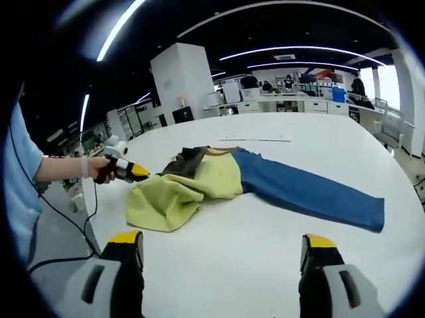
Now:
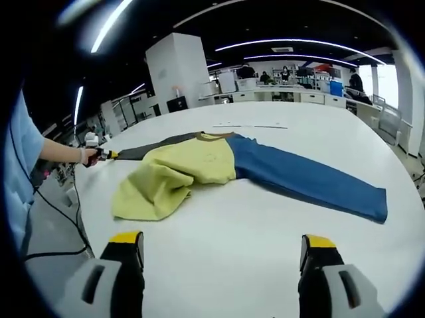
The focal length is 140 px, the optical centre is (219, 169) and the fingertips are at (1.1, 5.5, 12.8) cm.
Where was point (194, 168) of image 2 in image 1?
[204, 184]
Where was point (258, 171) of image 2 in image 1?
[263, 186]
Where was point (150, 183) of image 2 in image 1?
[162, 197]
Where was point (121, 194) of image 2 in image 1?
[133, 205]
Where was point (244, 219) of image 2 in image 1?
[250, 231]
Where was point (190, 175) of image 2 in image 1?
[201, 192]
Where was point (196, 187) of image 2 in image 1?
[206, 202]
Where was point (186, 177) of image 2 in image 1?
[197, 193]
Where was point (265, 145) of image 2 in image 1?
[269, 159]
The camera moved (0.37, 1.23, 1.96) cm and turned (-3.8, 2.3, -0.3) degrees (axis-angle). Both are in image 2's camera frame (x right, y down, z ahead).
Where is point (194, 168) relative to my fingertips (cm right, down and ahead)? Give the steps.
In image 1: (204, 184)
Lens distortion: small
Corrected for the turn = (204, 184) rotated by (3.8, -2.3, 0.3) degrees = (198, 175)
Disparity in y = 175 - 168 = 7 px, too small to triangulate
Depth by eye ≈ 24.4 cm
Right of the camera = (x - centre x) × depth / focal length = (194 - 219) × 24.4 / 140 = -4.4 cm
Down from the camera = (y - centre y) × depth / focal length = (168 - 169) × 24.4 / 140 = -0.2 cm
From the fingertips = (right, down, depth) - fingertips = (-4.4, -0.2, 24.4) - (1.1, 5.5, 12.8) = (-5.5, -5.7, 11.6) cm
Between the fingers? no
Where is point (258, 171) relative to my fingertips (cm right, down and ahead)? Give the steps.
In image 1: (263, 186)
Lens distortion: small
Corrected for the turn = (263, 186) rotated by (3.8, -2.3, 0.3) degrees = (257, 177)
Disparity in y = 177 - 171 = 6 px, too small to triangulate
Depth by eye ≈ 24.0 cm
Right of the camera = (x - centre x) × depth / focal length = (258 - 219) × 24.0 / 140 = 6.7 cm
Down from the camera = (y - centre y) × depth / focal length = (171 - 169) × 24.0 / 140 = 0.3 cm
From the fingertips = (right, down, depth) - fingertips = (6.7, 0.3, 24.0) - (1.1, 5.5, 12.8) = (5.6, -5.2, 11.2) cm
Between the fingers? no
